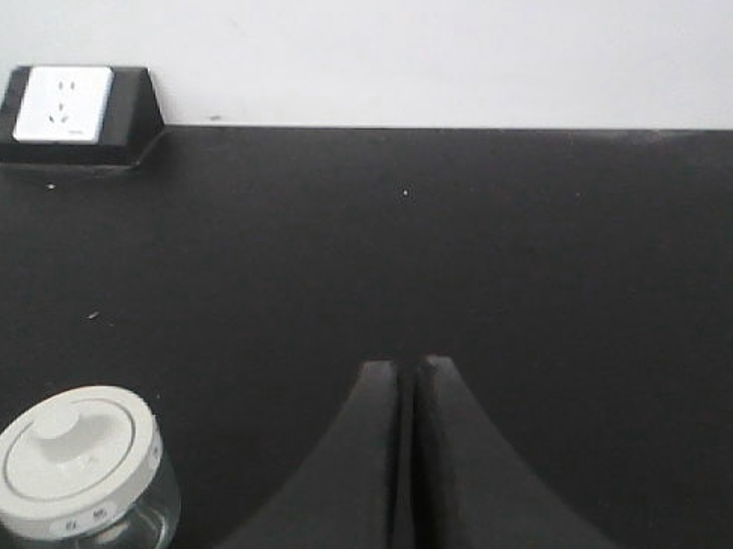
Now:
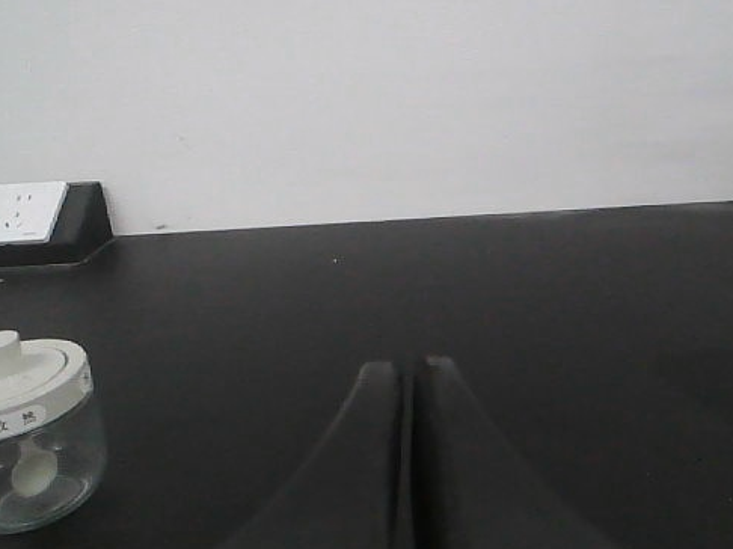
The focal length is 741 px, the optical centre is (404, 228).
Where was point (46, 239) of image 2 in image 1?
[94, 139]
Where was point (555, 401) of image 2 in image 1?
[654, 456]
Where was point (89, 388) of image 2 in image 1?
[159, 459]
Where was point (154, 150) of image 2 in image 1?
[205, 35]
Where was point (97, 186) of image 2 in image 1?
[143, 73]
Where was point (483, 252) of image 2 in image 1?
[571, 195]
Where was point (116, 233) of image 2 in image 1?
[168, 122]
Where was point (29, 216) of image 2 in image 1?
[74, 110]
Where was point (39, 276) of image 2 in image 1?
[91, 184]
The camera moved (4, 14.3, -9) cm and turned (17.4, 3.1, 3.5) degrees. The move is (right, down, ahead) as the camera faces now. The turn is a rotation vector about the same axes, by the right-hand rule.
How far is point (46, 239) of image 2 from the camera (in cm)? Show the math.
Same point in image 1: (94, 139)
Lens distortion: small
With the camera's turn undone = (94, 139) rotated by (-17.4, -3.1, -3.5) degrees = (43, 388)
Disparity in y = 388 - 239 = 149 px
Pixels from centre = 388 - 228 = 160 px
Depth = (focal length * move down - pixels from centre * move ahead) / disparity = (741 * 14.3 - 160 * (-9)) / 149 = (10596.3 - (-1440)) / 149 = 12036.3 / 149 = 80.8 cm
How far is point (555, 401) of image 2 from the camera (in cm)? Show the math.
Same point in image 1: (654, 456)
Lens distortion: small
With the camera's turn undone = (654, 456) rotated by (-17.4, -3.1, -3.5) degrees = (667, 712)
Disparity in y = 712 - 401 = 311 px
Pixels from centre = 712 - 228 = 484 px
Depth = (focal length * move down - pixels from centre * move ahead) / disparity = (741 * 14.3 - 484 * (-9)) / 311 = (10596.3 - (-4356)) / 311 = 14952.3 / 311 = 48.1 cm
